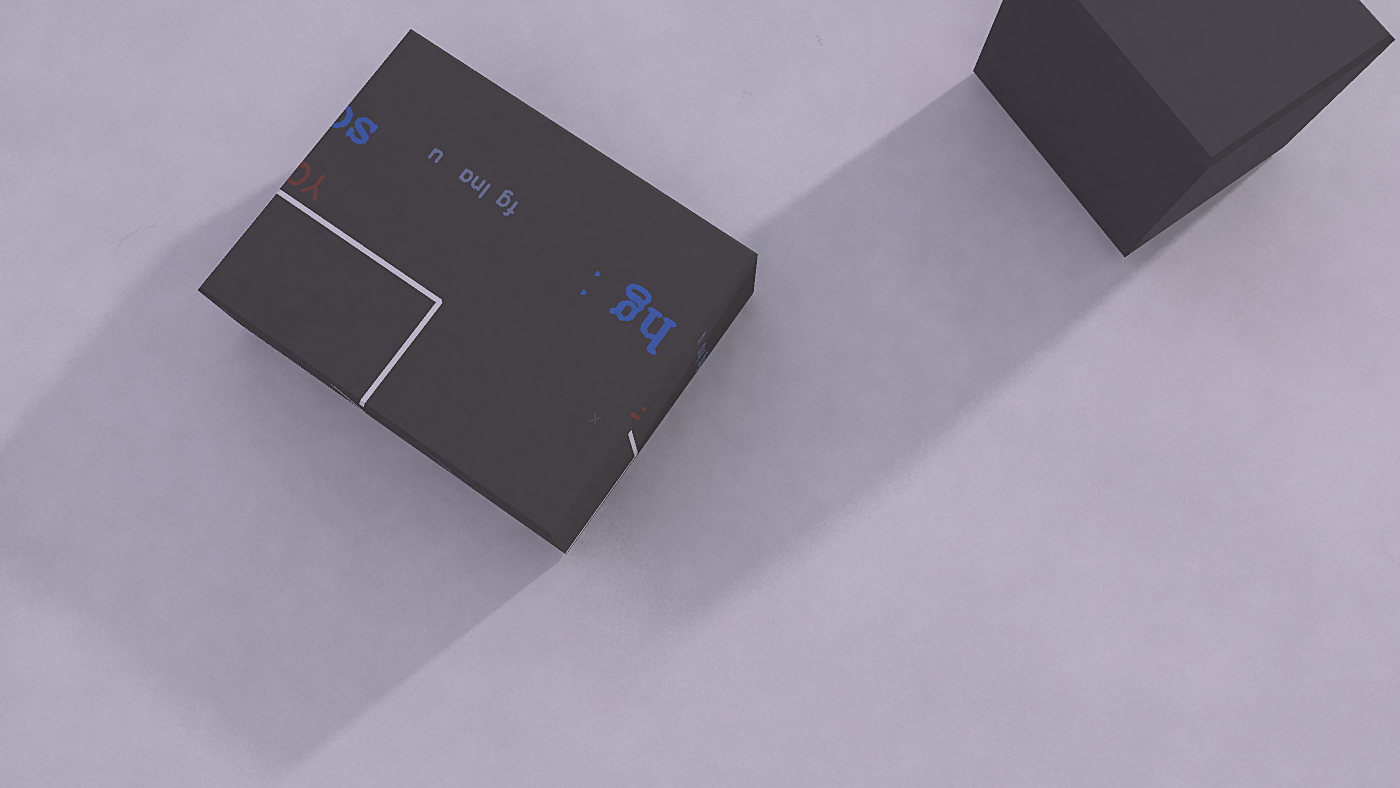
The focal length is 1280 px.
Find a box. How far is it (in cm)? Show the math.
Pixel: (486, 287)
Opposite edges: (382, 423), (582, 140)
Apparent size = sqrt((582 - 382)^2 + (423 - 140)^2) = 347 px
Physical size ≈ 7.0 cm
Depth = focal length * physical size / apparent size = 1280 * 7.0 / 347 = 25.8 cm
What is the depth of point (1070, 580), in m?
0.268
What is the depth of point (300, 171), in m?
0.262
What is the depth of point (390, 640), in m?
0.266
